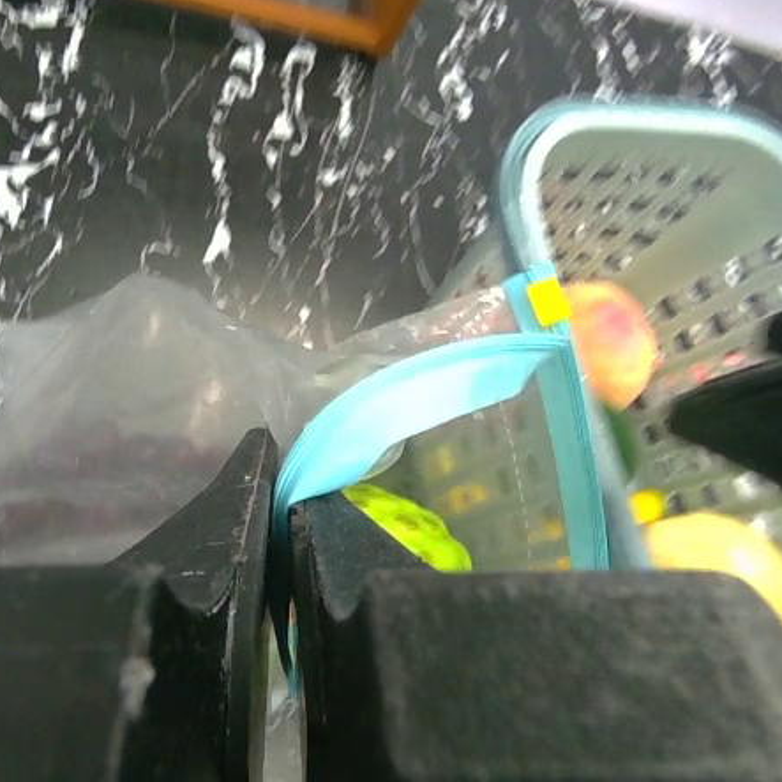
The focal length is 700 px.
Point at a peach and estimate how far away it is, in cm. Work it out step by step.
Location: (616, 348)
Opposite edges: (592, 283), (637, 396)
Size in pixels = √((637 − 592)² + (396 − 283)²) = 122 px
Actual size ≈ 7.1 cm
Depth = focal length × actual size ÷ size in pixels = 700 × 7.1 ÷ 122 = 40.7 cm
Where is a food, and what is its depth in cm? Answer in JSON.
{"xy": [703, 539], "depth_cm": 33.8}
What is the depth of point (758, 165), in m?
0.34
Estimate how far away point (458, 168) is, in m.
0.51
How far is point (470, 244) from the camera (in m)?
0.49
